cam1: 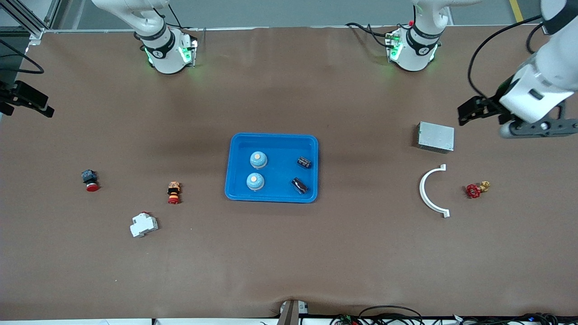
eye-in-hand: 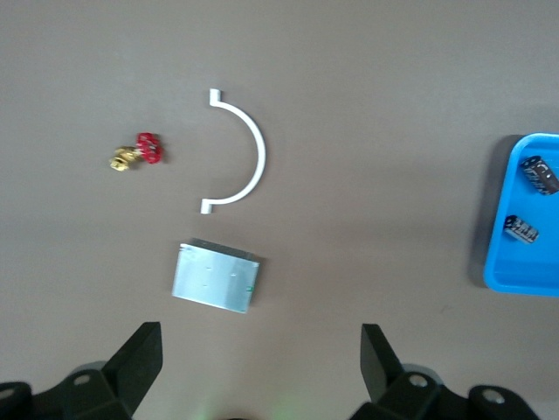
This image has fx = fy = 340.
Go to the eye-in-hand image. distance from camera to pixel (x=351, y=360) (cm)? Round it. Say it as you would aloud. Sixty-four centimetres
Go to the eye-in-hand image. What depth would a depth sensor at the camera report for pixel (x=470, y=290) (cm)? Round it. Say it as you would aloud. Sixty centimetres
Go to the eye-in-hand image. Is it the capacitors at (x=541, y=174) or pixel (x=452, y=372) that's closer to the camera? The capacitors at (x=541, y=174)
